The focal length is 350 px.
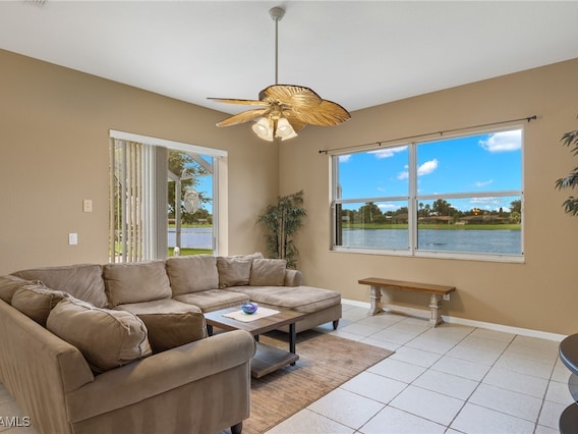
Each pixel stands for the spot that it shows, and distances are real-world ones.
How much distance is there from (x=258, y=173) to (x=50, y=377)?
15.2 ft

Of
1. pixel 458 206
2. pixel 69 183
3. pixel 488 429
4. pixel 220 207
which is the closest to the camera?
pixel 488 429

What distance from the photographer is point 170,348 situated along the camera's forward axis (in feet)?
6.09

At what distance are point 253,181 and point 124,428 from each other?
452 centimetres

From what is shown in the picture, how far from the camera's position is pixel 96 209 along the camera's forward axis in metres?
3.99

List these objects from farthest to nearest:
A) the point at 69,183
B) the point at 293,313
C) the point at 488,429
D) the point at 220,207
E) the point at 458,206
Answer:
the point at 220,207
the point at 458,206
the point at 69,183
the point at 293,313
the point at 488,429

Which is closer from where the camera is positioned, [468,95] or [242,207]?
[468,95]

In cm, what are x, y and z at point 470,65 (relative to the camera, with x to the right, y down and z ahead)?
(194, -162, 378)

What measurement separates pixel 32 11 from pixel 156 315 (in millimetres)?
2639

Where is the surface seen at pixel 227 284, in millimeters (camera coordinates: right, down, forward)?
(-772, 848, 4399)

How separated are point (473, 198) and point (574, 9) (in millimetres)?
2129

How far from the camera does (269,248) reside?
597 cm

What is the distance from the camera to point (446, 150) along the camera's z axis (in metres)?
4.60

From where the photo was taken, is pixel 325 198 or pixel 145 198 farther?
pixel 325 198

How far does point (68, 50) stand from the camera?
11.0ft

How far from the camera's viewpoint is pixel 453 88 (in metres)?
4.39

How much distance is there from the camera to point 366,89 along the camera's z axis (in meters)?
4.43

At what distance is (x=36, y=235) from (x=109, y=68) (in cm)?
191

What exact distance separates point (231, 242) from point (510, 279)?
3716mm

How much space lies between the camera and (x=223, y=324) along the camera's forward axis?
9.21 ft

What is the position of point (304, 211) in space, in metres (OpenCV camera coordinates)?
(0.26, -0.09, 5.83)

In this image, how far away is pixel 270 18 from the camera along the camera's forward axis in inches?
113

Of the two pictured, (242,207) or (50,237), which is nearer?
(50,237)
